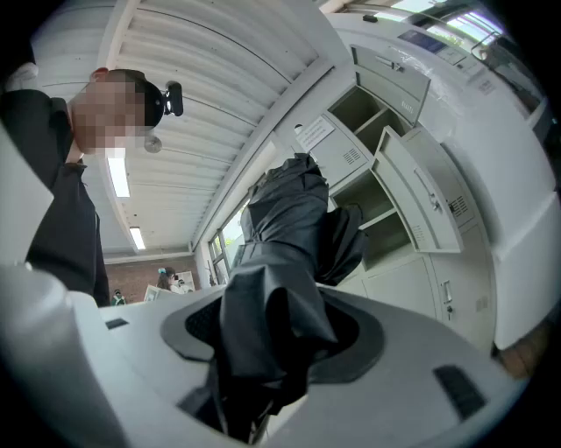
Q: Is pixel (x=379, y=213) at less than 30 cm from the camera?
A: no
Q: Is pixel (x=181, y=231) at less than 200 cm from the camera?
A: no
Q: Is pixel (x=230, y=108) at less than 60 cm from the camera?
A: no
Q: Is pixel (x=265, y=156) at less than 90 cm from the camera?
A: no
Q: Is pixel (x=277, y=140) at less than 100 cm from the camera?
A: no
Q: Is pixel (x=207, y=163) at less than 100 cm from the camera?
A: no
